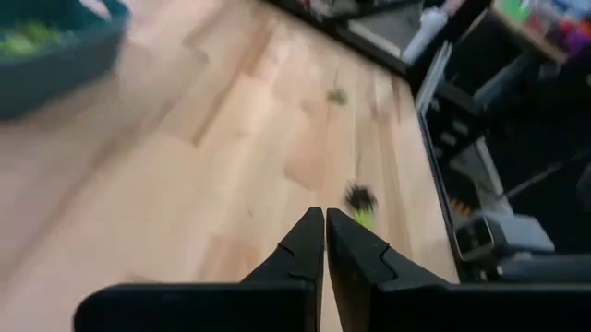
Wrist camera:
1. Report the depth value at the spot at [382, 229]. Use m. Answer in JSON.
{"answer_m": 0.330}
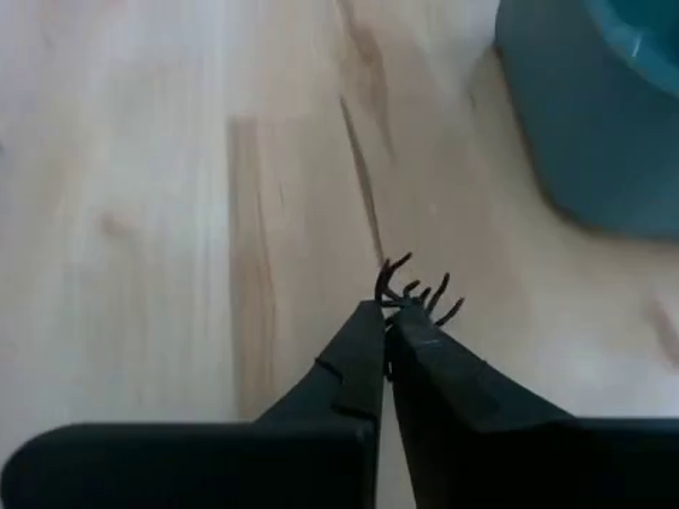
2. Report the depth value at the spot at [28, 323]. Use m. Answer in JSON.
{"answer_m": 0.116}
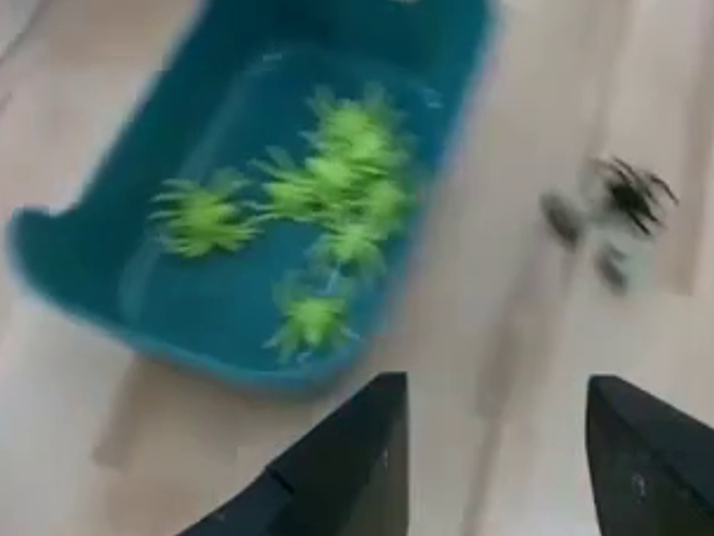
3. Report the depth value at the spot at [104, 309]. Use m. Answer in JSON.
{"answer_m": 0.240}
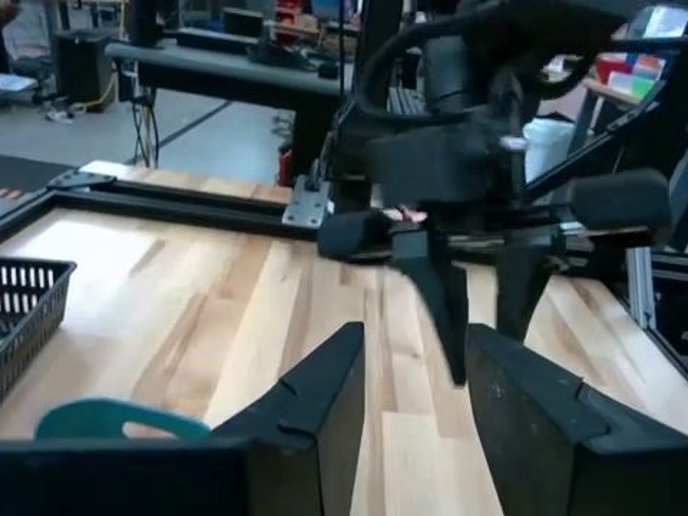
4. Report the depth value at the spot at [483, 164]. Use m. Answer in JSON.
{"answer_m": 0.196}
